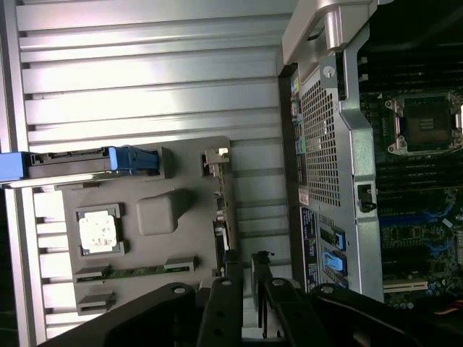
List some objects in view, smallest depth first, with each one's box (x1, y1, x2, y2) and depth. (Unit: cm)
- silver computer case: [277, 0, 383, 301]; 29.7 cm
- CPU processor: [76, 204, 127, 257]; 34.8 cm
- green computer motherboard: [362, 90, 463, 309]; 35.1 cm
- green RAM module: [76, 266, 189, 283]; 35.1 cm
- gray foam tray: [63, 137, 230, 307]; 36.5 cm

